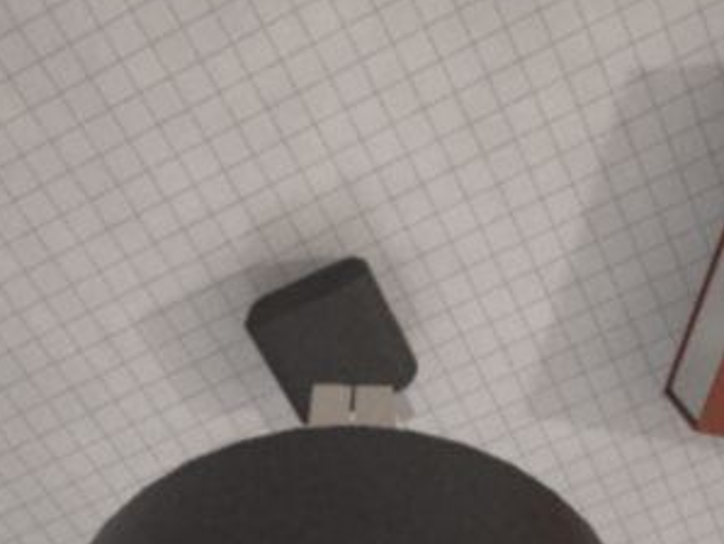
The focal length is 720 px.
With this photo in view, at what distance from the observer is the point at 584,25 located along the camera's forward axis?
0.722ft

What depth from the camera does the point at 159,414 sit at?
269 mm

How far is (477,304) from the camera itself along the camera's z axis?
25.3cm

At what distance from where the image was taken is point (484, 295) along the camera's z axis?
0.827ft

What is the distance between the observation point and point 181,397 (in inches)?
10.50
